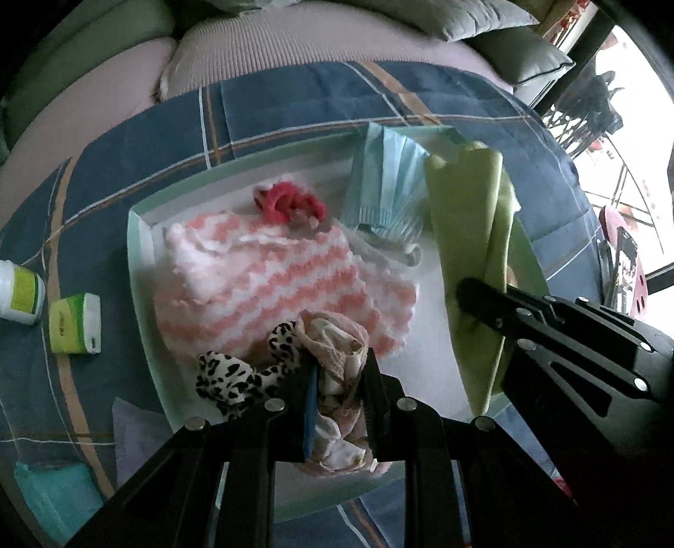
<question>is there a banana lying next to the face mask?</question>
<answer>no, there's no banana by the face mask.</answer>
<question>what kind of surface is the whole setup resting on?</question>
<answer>it's on a dark blue plaid fabric with tan and white stripes, with cushions behind it.</answer>
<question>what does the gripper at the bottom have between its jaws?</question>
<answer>it has a crumpled beige and pinkish patterned piece of fabric between its jaws.</answer>
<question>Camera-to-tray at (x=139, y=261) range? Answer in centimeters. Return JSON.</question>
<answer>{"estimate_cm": 14}</answer>
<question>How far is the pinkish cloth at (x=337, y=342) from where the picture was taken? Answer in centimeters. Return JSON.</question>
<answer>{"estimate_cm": 11}</answer>
